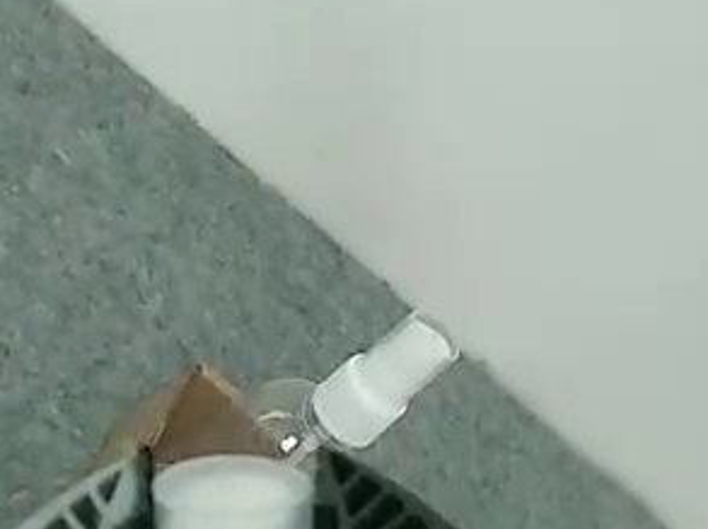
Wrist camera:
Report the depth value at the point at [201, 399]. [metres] 0.367 metres.
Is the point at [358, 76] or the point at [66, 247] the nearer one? The point at [66, 247].
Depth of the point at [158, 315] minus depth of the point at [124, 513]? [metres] 0.293 metres.
